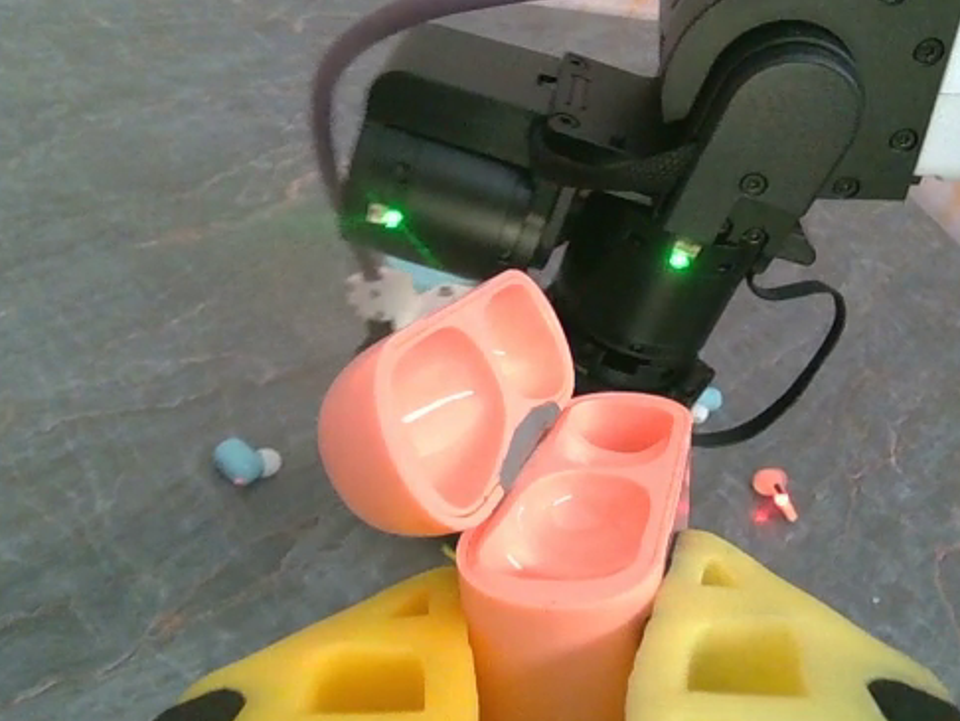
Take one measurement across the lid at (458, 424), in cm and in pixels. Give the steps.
Physical size ≈ 2.2 cm
Opposite edges: (403, 328), (499, 496)
Size in the image = √((499 − 403)² + (496 − 328)²) = 193 px
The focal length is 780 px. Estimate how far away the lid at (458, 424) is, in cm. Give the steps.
Depth = focal length × physical size / size in the image = 780 × 2.2 / 193 = 8.9 cm
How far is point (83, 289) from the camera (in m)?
0.371
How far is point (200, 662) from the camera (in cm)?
28.3
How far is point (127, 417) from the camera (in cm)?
33.6
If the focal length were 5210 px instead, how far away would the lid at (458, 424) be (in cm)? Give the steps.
Depth = focal length × physical size / size in the image = 5210 × 2.2 / 193 = 59.4 cm
